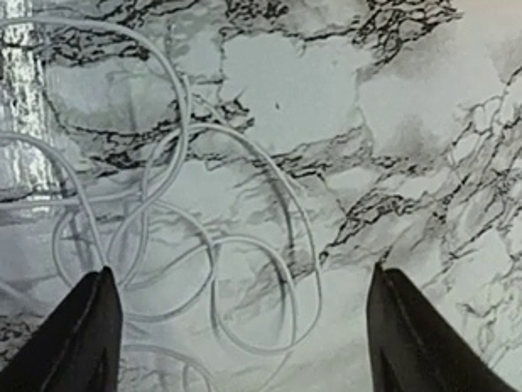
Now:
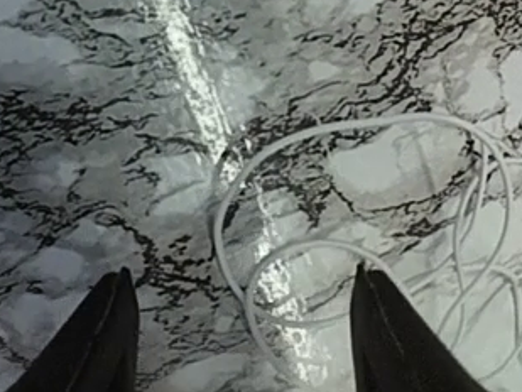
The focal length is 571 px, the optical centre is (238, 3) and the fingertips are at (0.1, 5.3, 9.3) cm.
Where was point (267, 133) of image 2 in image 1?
[0, 30]
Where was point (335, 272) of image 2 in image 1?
[31, 173]
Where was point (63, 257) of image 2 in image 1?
out of view
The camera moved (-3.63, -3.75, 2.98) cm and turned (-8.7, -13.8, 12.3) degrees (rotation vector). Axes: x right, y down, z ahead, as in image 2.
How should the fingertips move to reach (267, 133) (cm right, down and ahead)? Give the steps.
Match in image 1: (0, 30)
Lens distortion: large, but it has little effect on this depth
Corrected for the turn = (0, 30) rotated by (8.7, 13.8, -12.3) degrees = (150, -23)
Shift in y = -23 - 133 = -156 px
Pixels from centre = -23 - 3 = -26 px
Depth = (focal length * move down - pixels from centre * move ahead) / shift = (571 * (-3.75) - (-26) * 2.98) / (-156) = (-2141.25 - (-77.48)) / (-156) = -2063.77 / (-156) = 13.2 cm
Right of the camera = (x - centre x) * depth / focal length = (267 - 238) * 13.2 / 571 = 0.7 cm
Down from the camera = (y - centre y) * depth / focal length = (133 - 3) * 13.2 / 571 = 3.0 cm
From the fingertips = (right, down, depth) - fingertips = (0.7, 3.0, 13.2) - (0.1, 5.3, 9.3) = (0.6, -2.3, 3.9) cm
Between the fingers? no
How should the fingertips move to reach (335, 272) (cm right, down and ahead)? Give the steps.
Match in image 1: (31, 173)
Lens distortion: large, but it has little effect on this depth
Corrected for the turn = (31, 173) rotated by (8.7, 13.8, -12.3) degrees = (208, 99)
Shift in y = 99 - 272 = -173 px
Pixels from centre = 99 - 3 = 96 px
Depth = (focal length * move down - pixels from centre * move ahead) / shift = (571 * (-3.75) - 96 * 2.98) / (-173) = (-2141.25 - 286.08) / (-173) = -2427.33 / (-173) = 14.0 cm
Right of the camera ~ 2.6 cm
Down from the camera ~ 7.2 cm
From the fingertips = (right, down, depth) - fingertips = (2.6, 7.2, 14.0) - (0.1, 5.3, 9.3) = (2.5, 1.9, 4.7) cm
Between the fingers? no
